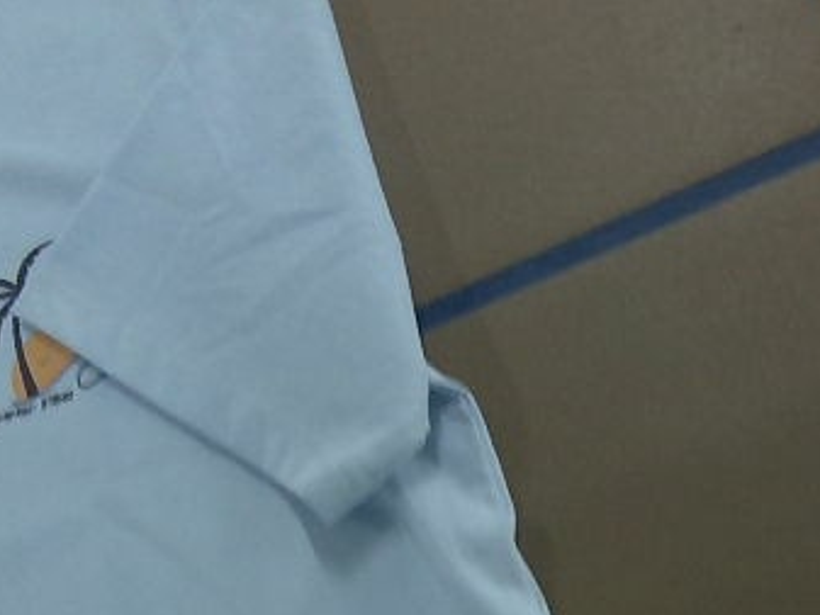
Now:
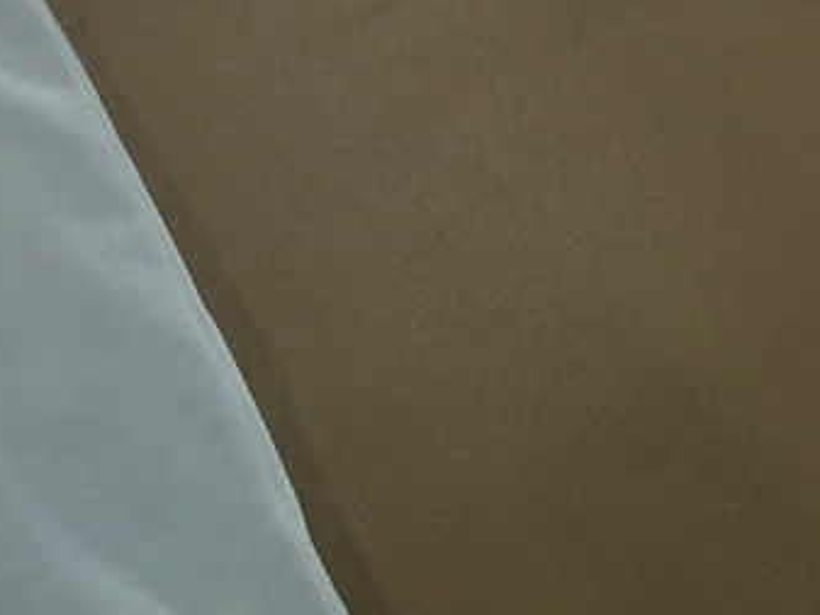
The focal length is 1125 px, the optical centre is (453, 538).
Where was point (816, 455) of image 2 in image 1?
out of view
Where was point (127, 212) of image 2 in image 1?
out of view
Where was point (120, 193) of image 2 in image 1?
out of view
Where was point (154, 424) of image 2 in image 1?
out of view
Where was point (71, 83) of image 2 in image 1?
out of view
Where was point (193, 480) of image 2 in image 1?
out of view
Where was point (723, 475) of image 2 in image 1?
out of view
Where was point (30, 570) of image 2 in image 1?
out of view
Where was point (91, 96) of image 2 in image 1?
out of view
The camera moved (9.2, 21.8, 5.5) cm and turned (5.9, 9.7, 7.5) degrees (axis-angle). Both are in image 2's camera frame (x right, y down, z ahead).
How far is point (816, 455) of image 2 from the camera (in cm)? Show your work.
In image 1: out of view, so can't triangulate
Estimated depth ≈ 19.9 cm
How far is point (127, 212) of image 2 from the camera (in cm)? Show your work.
In image 1: out of view, so can't triangulate
Estimated depth ≈ 23.9 cm
